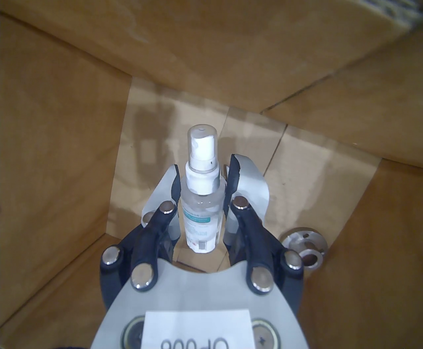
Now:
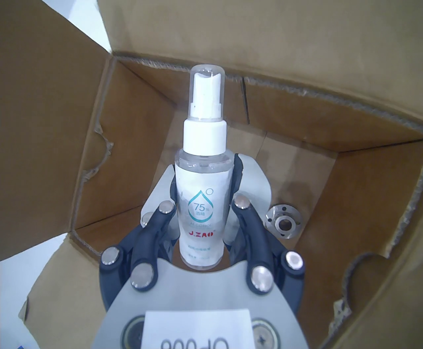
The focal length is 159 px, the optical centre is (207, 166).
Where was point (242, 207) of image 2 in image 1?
moved
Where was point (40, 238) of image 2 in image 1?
out of view
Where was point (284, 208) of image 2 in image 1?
[306, 235]
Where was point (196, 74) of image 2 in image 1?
moved
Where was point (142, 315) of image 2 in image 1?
on the gripper
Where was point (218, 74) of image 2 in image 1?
moved
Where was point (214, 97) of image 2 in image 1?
moved
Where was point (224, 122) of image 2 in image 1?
moved
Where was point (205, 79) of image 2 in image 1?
moved
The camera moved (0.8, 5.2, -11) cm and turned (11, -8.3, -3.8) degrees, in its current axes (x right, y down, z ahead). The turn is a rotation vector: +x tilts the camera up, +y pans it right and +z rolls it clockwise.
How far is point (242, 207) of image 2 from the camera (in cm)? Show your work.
Match in image 1: it moved, so can't triangulate
Depth by eye ~ 8.3 cm
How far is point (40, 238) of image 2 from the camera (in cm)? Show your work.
Match in image 1: out of view, so can't triangulate
Depth by eye ~ 14.8 cm
